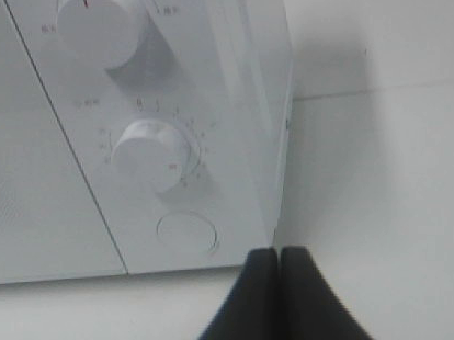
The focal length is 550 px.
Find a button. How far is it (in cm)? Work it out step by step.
Position in the image: (186, 231)
Opposite edges: (157, 234), (216, 234)
Size in pixels = 216 - 157 = 59 px
Real size ≈ 3.5 cm
Distance from the camera = focal length × real size / size in pixels = 550 × 3.5 / 59 = 32.6 cm
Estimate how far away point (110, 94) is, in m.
0.27
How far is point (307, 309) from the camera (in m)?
0.09
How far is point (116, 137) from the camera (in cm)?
28.8
